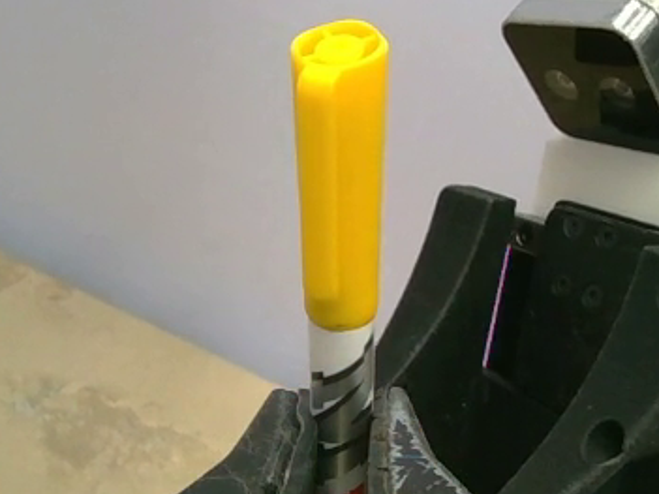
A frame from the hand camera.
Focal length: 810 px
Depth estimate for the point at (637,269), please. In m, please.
0.167 m.
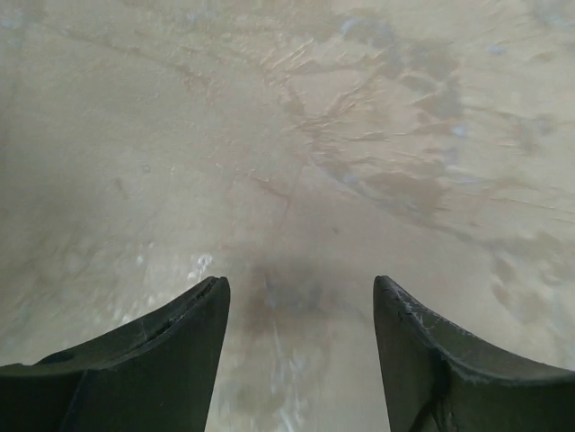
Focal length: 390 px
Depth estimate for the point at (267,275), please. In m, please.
0.189 m.
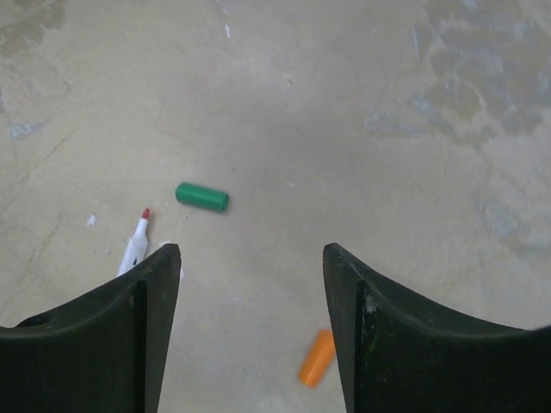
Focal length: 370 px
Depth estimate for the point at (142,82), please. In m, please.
0.241 m.
